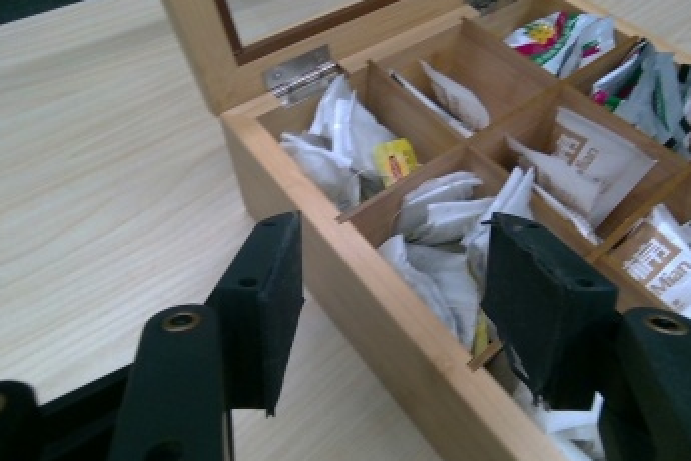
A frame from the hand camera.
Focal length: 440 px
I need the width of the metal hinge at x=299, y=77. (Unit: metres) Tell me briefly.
Probably around 0.020 meters.

